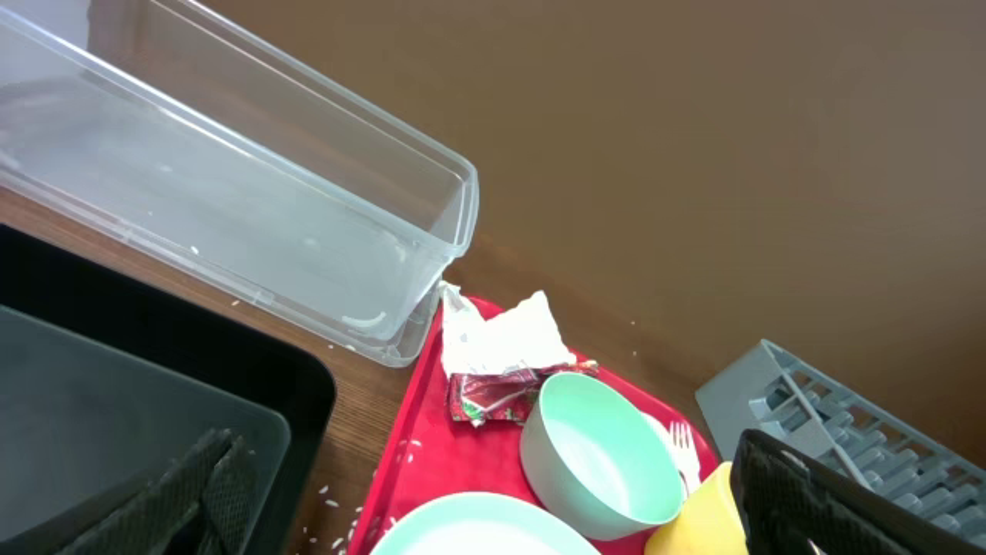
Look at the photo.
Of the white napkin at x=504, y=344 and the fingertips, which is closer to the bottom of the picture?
The fingertips
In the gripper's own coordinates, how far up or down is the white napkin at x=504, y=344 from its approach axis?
Down: 15.1 cm
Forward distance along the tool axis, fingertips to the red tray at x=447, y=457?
16.8 cm
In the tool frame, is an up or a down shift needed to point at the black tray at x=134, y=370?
Down
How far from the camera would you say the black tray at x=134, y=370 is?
25.6 cm
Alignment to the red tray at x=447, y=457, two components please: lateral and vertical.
Left: 3.0 cm, then down: 17.3 cm
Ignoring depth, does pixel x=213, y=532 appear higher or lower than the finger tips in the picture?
Lower
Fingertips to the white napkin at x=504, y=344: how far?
30.5 cm
